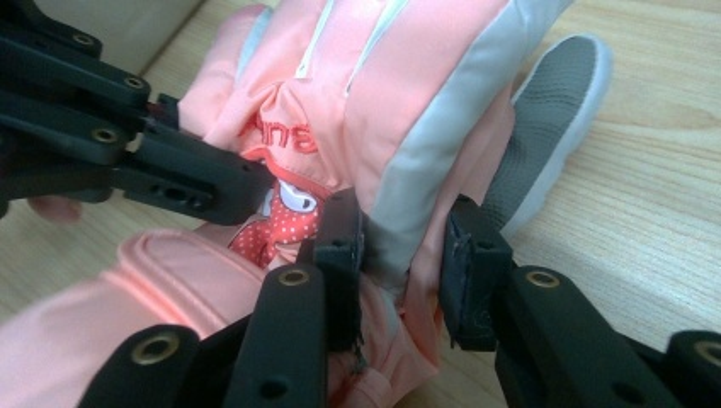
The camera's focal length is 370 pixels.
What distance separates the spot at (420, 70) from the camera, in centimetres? 7.2
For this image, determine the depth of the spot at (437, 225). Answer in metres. 0.088
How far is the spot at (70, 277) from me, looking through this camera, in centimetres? 17.9
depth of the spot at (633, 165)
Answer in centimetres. 13.8
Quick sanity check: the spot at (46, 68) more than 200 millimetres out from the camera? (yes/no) no
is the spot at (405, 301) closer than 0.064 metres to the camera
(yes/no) no
